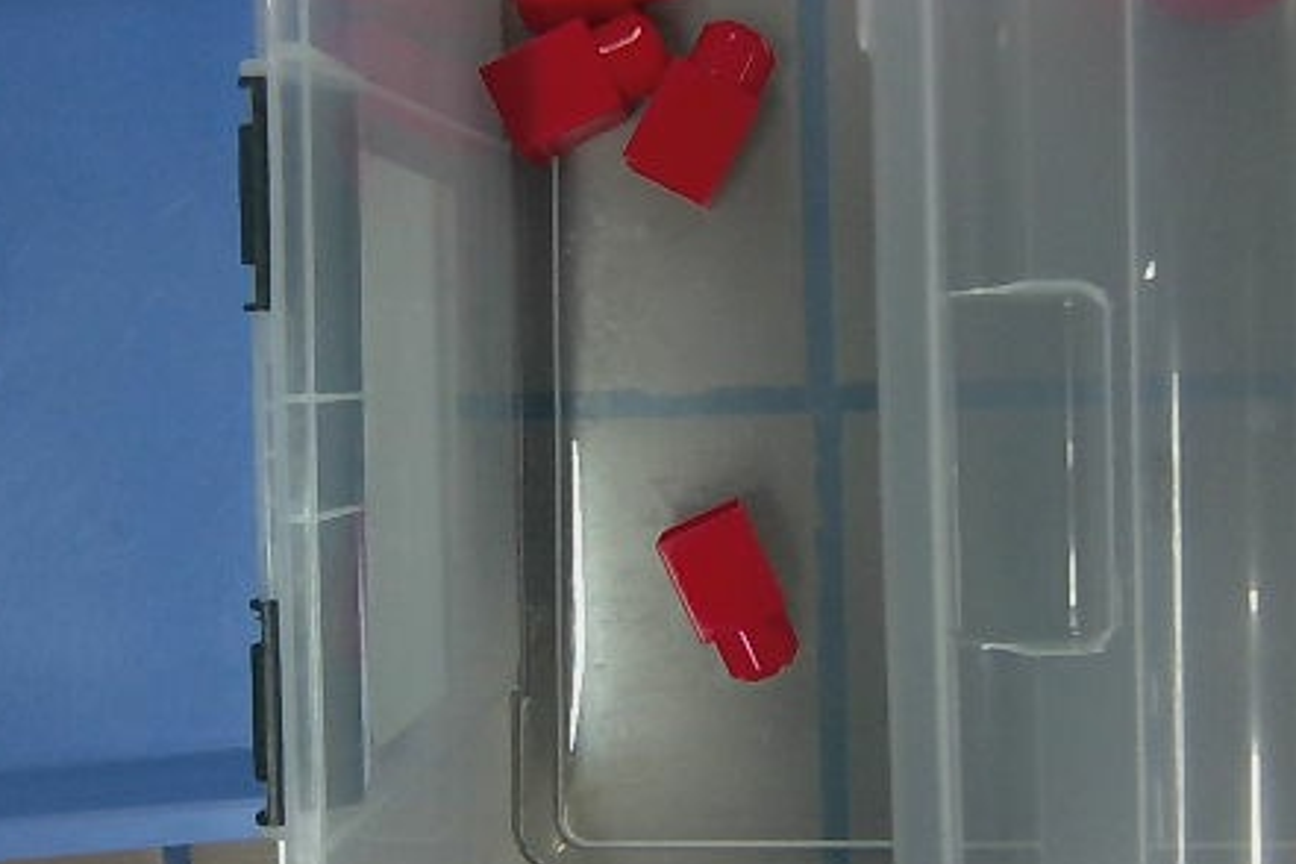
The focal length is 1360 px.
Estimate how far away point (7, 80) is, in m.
0.471
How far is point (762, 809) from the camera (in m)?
0.484
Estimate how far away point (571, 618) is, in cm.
48.1
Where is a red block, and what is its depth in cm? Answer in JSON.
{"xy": [715, 556], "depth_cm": 44.3}
